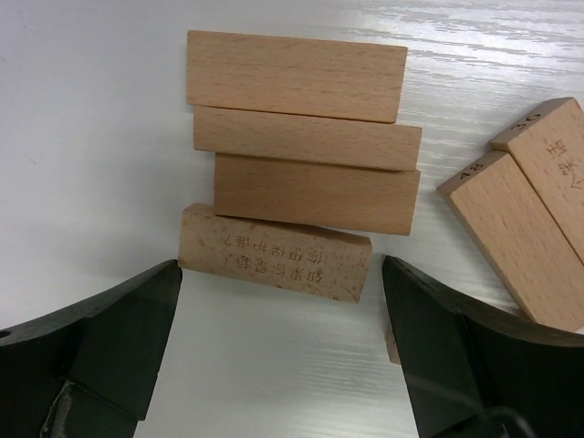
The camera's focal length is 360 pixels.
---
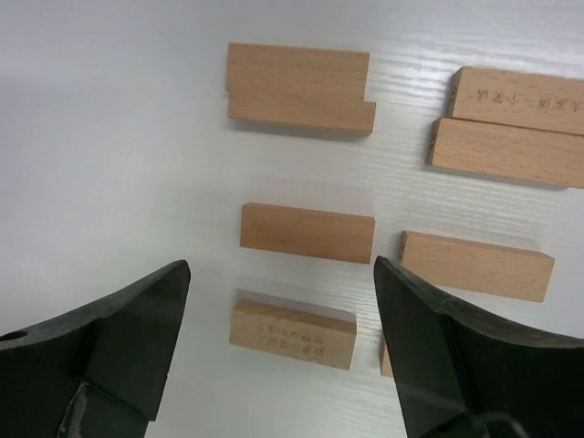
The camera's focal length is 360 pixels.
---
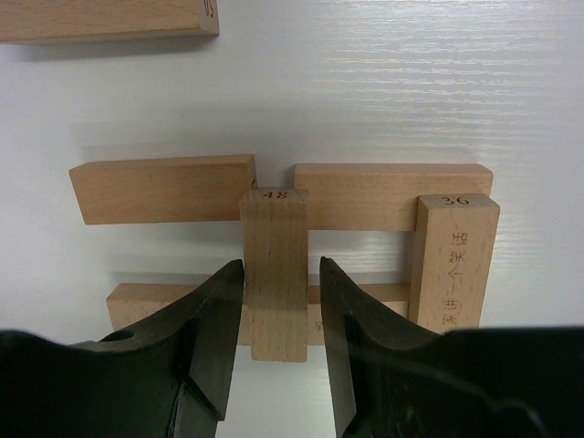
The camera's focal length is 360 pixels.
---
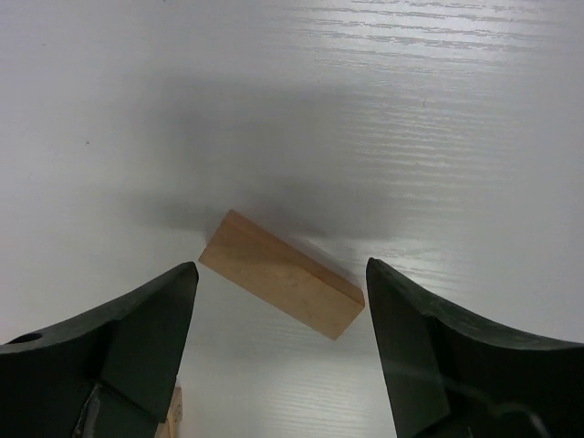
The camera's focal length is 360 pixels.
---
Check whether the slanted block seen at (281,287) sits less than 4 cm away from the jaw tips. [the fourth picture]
Yep.
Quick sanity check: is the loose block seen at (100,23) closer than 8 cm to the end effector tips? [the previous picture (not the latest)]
Nope.
